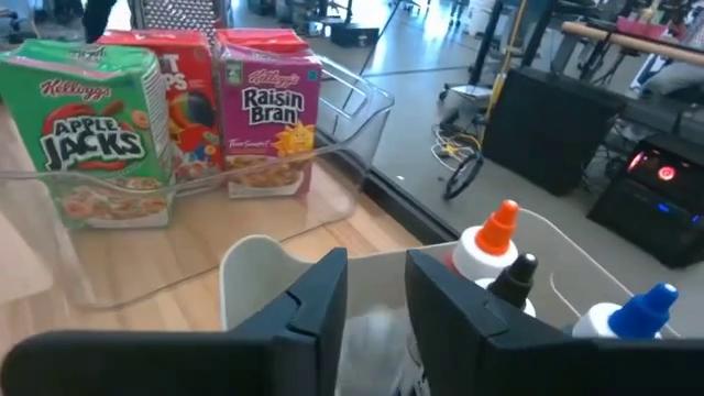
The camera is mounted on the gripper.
Query: longest dimension the cap located at (492,240)
Result: 2.7 cm
Query: Not the length, the width: how wide is the cap located at (492,240)?
Result: 1.3 cm
Query: Based on this photo, what's the distance between the little bottle located at (634,320) and the cap located at (492,240)?
Result: 6.2 cm
Query: i need the depth for the little bottle located at (634,320)
Result: 14.4 cm
